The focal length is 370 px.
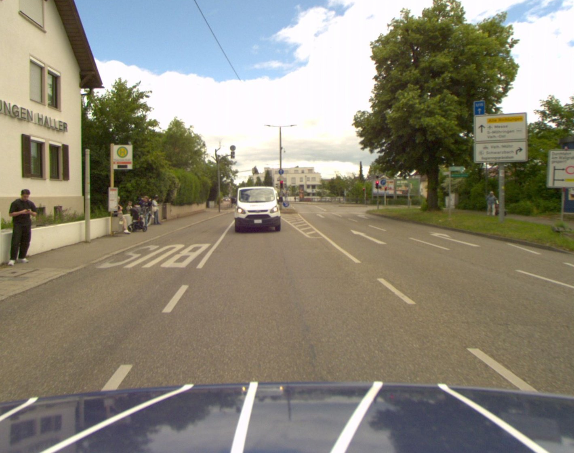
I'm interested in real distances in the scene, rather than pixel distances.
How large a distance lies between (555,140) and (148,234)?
25.7m

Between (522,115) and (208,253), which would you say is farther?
(522,115)

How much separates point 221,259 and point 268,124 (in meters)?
29.7

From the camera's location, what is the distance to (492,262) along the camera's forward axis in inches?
399

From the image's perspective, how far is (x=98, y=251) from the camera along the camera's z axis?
34.8 feet

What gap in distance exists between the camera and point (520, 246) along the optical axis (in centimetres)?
1329

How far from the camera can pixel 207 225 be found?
21.5 metres

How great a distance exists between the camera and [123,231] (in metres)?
14.3

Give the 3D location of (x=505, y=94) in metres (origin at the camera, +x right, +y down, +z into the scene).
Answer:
(13.11, -8.07, 23.11)

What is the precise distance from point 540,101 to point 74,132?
94.2 feet

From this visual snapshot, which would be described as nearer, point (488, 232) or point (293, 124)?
point (488, 232)

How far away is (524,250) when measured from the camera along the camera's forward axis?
1279cm

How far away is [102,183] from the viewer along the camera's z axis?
18376 millimetres

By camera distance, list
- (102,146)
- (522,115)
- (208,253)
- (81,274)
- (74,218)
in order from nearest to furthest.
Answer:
(81,274)
(208,253)
(74,218)
(522,115)
(102,146)

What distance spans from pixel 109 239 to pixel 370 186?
57.5 metres

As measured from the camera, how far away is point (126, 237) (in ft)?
45.8

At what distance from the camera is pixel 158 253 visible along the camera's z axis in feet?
35.3

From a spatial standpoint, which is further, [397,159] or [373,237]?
[397,159]

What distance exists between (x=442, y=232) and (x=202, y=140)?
2314cm

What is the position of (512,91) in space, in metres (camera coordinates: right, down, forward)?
(13.39, -8.23, 22.95)

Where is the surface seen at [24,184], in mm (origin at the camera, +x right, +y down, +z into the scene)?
(-9908, -1576, 12838)

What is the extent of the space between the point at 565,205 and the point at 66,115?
25054mm

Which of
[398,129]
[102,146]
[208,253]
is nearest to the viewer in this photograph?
[208,253]
